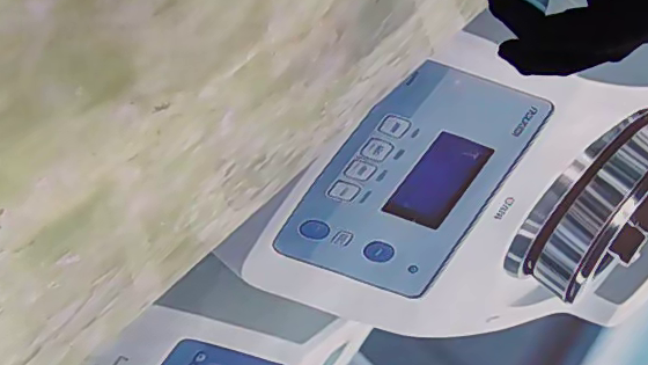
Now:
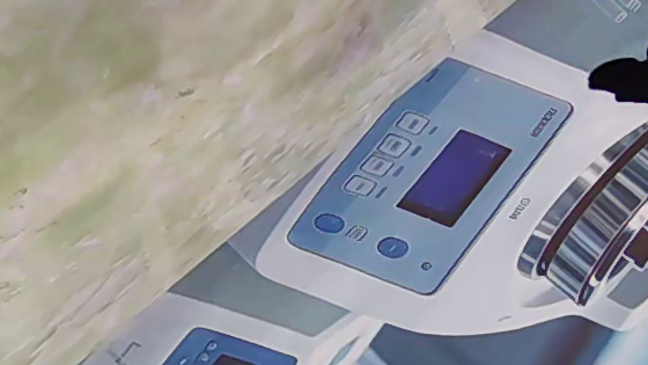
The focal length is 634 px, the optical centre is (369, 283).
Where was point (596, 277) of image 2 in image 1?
[582, 274]
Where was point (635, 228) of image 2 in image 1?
[620, 224]
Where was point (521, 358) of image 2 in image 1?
[510, 358]
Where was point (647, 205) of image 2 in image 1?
[630, 201]
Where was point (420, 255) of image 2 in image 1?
[406, 258]
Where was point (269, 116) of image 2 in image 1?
[248, 126]
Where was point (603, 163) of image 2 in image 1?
[585, 161]
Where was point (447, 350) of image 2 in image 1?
[436, 352]
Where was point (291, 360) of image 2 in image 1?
out of view
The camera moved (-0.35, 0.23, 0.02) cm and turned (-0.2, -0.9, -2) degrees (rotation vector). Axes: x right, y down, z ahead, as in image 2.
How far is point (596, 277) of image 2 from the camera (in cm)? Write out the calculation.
Same point in image 1: (582, 274)
Lens distortion: small
With the camera's turn undone = (582, 274) rotated by (0.2, 0.9, 2) degrees = (593, 279)
Parallax in x = 593 - 596 = -3 px, too small to triangulate
Estimated depth: about 69.6 cm
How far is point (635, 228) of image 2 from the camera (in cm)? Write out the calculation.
Same point in image 1: (620, 224)
Lens distortion: small
With the camera's turn undone = (620, 224) rotated by (0.2, 0.9, 2) degrees = (634, 230)
Parallax in y = 230 - 228 = 2 px, too small to triangulate
Estimated depth: about 72.8 cm
